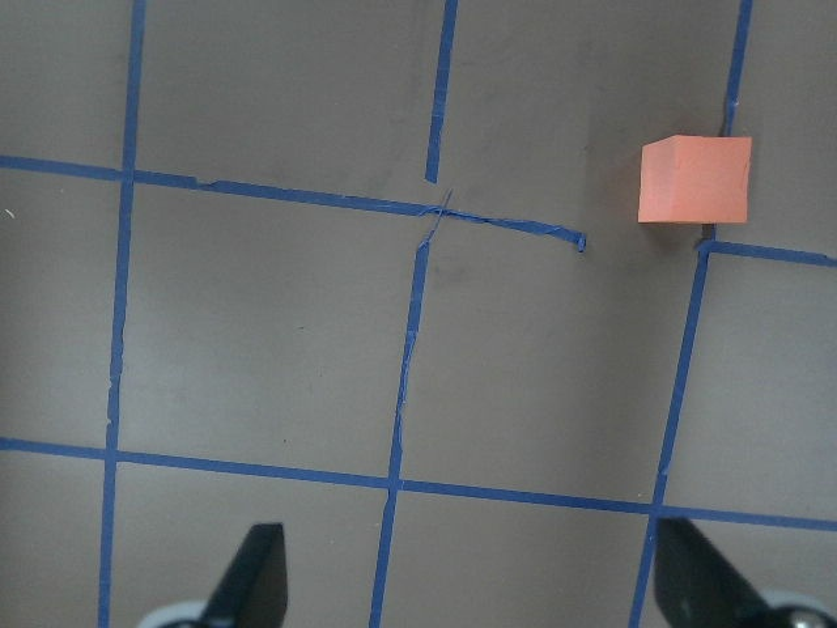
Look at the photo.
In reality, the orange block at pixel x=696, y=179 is 3.1 inches wide.
